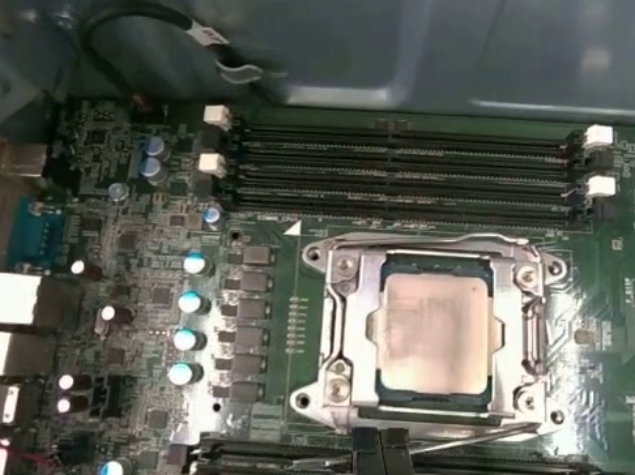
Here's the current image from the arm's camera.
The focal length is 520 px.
Query: I'm trying to tell which is farther from the camera, the thin metal lever rod seen at (465,441) or point (81,205).
Result: point (81,205)
Query: Say the depth of the silver cpu cover seen at (341,320). Report lengths in cm. Digits only.
Result: 19.3
Query: i need the depth for point (231,360)
Report lengths in cm. Digits only.
Result: 19.5
